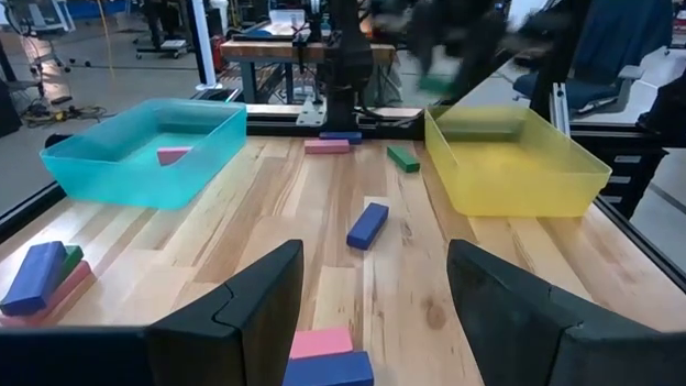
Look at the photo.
hey which is further back, the surface at column 151, row 92 or the surface at column 148, row 68 -> surface at column 148, row 68
I'd like to know how much farther the surface at column 159, row 301 is than the surface at column 493, row 265 from where the camera is. Use cm. Digits only. -> 24.6
What is the distance between the camera and the surface at column 104, row 85 in cm? Digits only. -> 384.3
how far apart the surface at column 151, row 92 and the surface at column 91, row 177
Use cm. Digits only. -> 367.6
Is the surface at column 91, row 177 farther from the camera than the surface at column 495, row 52? (Y/N) -> Y
Kindly provide the distance between the surface at column 148, row 68 and the surface at column 104, row 85. Use cm. Digits only. -> 72.1
Can you estimate how far the surface at column 493, row 265 is from the surface at column 159, row 301 in cm? Digits only. -> 33.2
